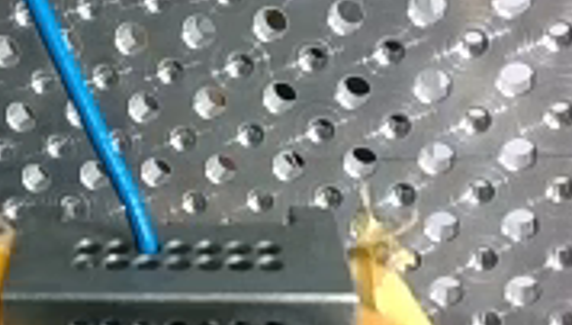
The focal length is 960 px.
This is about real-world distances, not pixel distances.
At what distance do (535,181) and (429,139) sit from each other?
1.13 inches

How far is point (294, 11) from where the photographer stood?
0.25 meters

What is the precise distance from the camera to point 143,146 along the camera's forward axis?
27.5cm

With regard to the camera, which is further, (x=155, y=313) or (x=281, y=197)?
(x=281, y=197)

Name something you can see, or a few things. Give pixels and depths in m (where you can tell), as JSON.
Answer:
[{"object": "connector", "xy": [168, 278], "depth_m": 0.118}, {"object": "cable", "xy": [49, 24]}]

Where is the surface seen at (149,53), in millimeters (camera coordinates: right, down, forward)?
(-37, -30, 263)

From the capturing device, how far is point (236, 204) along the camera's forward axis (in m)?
0.28

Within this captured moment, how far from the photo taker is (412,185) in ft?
0.87

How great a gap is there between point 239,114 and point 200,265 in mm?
147

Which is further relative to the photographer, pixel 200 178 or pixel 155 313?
pixel 200 178

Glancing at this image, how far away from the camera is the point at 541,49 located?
0.24 meters

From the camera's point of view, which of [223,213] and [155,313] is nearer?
[155,313]

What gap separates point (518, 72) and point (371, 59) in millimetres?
36

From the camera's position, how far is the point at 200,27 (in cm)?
26.0

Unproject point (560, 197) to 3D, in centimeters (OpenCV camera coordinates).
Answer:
(7.0, 0.9, 25.8)

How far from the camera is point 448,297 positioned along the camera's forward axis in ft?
0.91

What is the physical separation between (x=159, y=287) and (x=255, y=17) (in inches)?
5.83

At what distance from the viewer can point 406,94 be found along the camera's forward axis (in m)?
0.26
